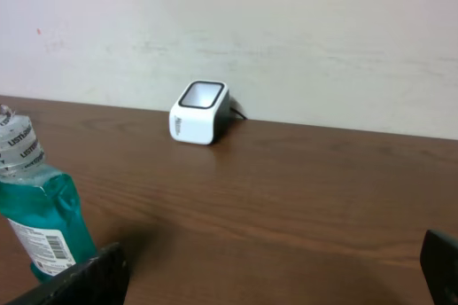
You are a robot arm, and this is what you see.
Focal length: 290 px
- gripper to the bottle: go left or go right? Reply in plain English.
- Left, as far as I can tell.
- Please tell me the depth of the bottle as seen from the camera. Reply in plain English.
- Estimated at 19.7 centimetres.
